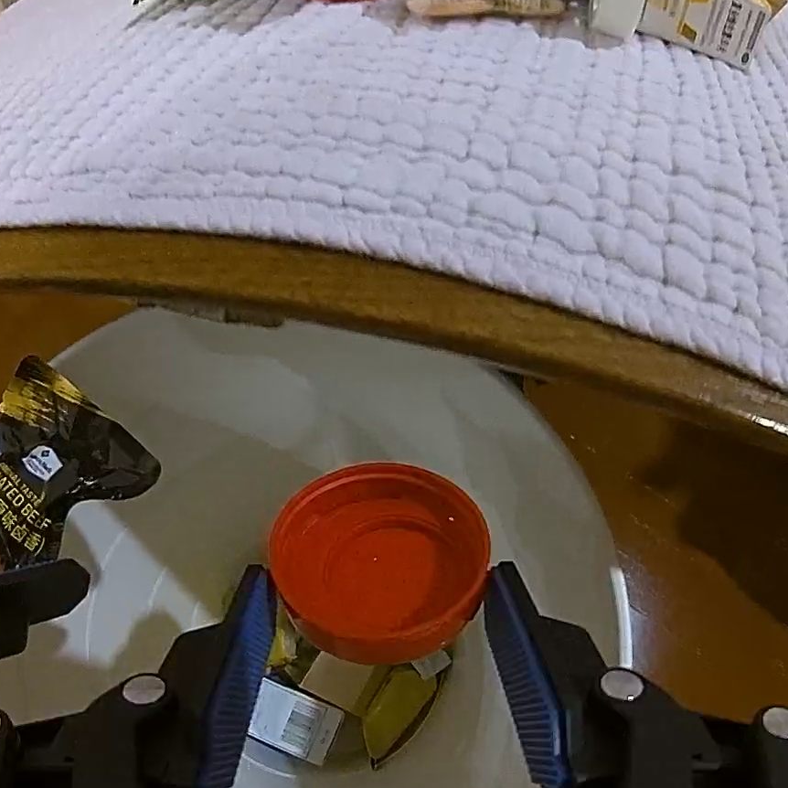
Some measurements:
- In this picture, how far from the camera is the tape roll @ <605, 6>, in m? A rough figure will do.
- 0.16 meters
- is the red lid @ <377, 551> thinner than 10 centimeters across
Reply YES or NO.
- YES
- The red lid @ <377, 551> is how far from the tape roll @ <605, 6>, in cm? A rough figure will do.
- 22 centimeters
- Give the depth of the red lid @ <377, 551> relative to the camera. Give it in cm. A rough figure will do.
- 13 centimeters
